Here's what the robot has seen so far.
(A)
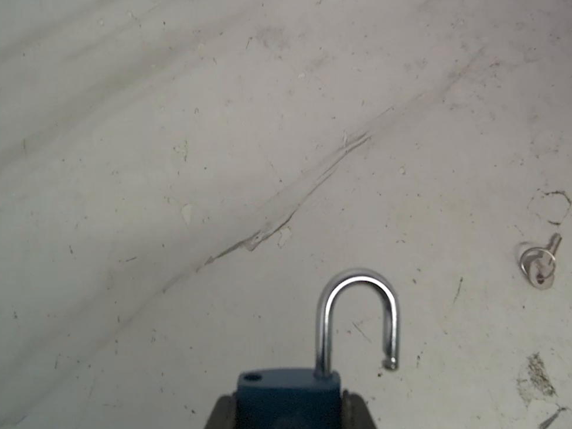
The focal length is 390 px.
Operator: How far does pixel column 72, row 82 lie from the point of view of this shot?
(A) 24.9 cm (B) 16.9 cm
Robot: (A) 24.9 cm
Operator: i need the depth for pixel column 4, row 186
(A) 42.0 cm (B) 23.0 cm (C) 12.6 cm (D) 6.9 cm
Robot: (B) 23.0 cm
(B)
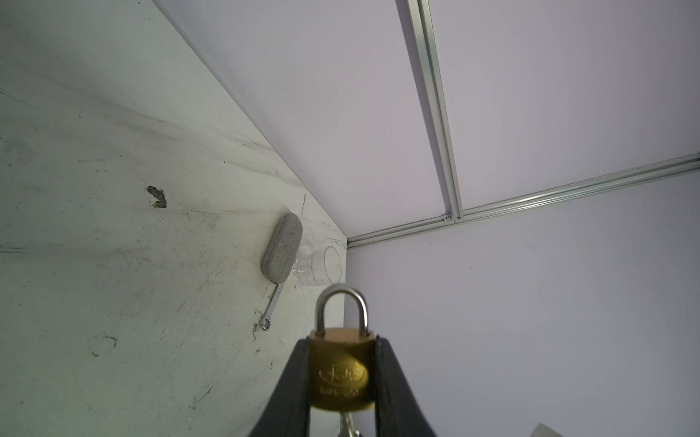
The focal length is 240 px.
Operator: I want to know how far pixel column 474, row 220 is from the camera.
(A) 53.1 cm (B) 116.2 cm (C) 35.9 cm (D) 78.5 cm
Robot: (D) 78.5 cm
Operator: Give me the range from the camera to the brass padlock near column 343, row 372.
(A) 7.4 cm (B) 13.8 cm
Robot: (A) 7.4 cm
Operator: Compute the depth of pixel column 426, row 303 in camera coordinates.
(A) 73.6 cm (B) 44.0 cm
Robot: (A) 73.6 cm
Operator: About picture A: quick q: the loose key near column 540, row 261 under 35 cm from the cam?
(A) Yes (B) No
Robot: (A) Yes
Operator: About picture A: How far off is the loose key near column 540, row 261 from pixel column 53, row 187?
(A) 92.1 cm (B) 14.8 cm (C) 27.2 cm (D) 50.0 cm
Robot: (C) 27.2 cm
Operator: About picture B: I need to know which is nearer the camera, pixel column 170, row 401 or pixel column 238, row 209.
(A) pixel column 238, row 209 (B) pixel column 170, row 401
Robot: (B) pixel column 170, row 401
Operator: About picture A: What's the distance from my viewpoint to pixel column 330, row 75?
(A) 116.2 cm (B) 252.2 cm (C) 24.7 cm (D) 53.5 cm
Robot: (C) 24.7 cm
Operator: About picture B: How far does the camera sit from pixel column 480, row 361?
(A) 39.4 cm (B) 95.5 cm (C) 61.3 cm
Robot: (C) 61.3 cm
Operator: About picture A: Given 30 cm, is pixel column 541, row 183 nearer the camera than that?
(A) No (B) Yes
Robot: (B) Yes
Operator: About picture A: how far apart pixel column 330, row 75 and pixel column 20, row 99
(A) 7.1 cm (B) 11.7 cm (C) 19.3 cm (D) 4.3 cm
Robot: (C) 19.3 cm
